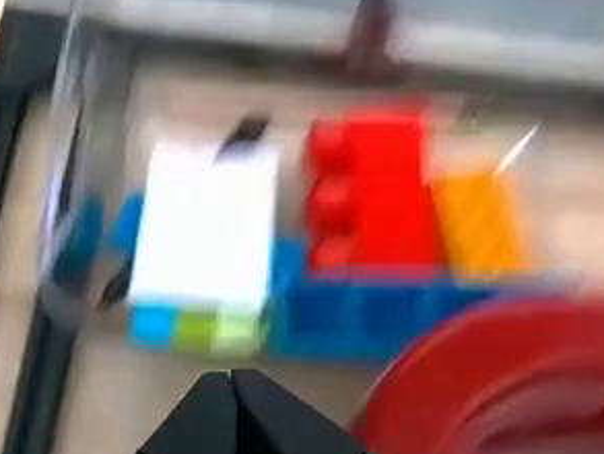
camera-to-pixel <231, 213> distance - 12.8 inches
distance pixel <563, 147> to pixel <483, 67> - 2.5 inches
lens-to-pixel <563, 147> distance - 16.0 inches
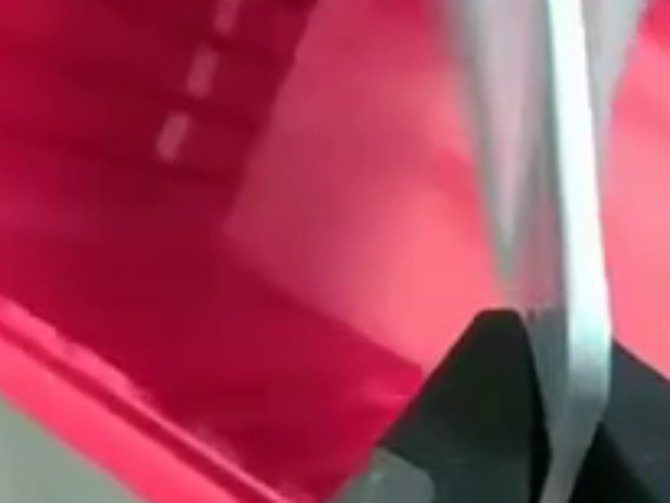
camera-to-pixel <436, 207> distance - 15.5 inches
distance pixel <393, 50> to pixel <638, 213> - 4.7 inches
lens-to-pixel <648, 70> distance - 13.8 inches
